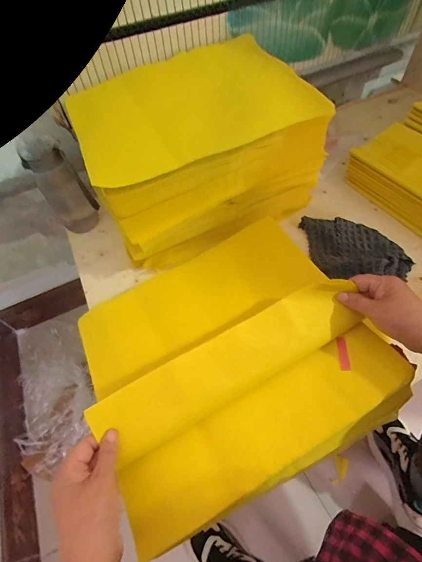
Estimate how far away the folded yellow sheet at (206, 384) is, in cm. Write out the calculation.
Edges: (92, 434), (351, 284)
Physical size: about 36.5 cm
Apparent size = sqrt((351 - 92)^2 + (434 - 284)^2) = 299 px
Focal length: about 300 px
Depth = focal length * physical size / apparent size = 300 * 36.5 / 299 = 36.6 cm
